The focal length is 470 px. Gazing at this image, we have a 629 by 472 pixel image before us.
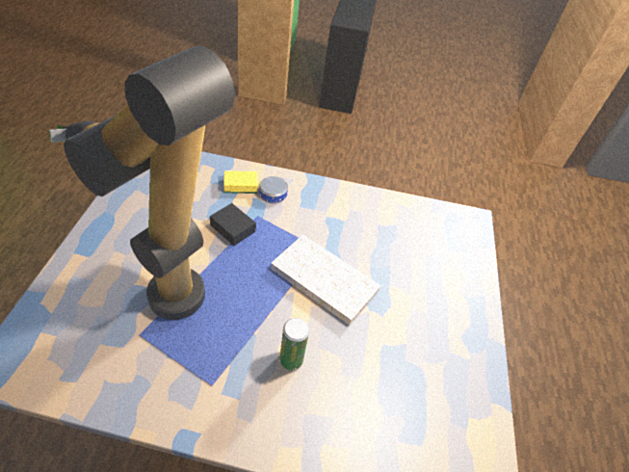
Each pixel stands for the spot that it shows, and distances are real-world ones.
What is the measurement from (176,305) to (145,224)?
0.31 metres

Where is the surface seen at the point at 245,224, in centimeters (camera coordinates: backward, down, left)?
(-123.0, -2.9, 18.5)

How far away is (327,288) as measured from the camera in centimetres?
114.1

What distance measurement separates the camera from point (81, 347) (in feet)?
3.27

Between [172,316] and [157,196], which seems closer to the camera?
[157,196]

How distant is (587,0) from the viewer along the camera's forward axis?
7.743 ft

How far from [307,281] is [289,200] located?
12.27 inches

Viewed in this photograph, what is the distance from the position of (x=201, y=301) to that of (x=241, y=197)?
1.241 feet

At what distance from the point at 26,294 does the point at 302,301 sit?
2.123 feet

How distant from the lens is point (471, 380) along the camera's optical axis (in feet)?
3.48

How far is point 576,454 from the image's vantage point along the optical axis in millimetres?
1613

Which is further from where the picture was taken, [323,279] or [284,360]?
[323,279]

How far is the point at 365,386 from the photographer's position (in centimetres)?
101.9

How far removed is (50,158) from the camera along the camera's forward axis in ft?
7.39

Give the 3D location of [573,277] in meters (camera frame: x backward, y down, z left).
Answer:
(-2.128, 0.183, -1.134)

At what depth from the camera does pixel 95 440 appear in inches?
56.95

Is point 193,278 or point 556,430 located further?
point 556,430
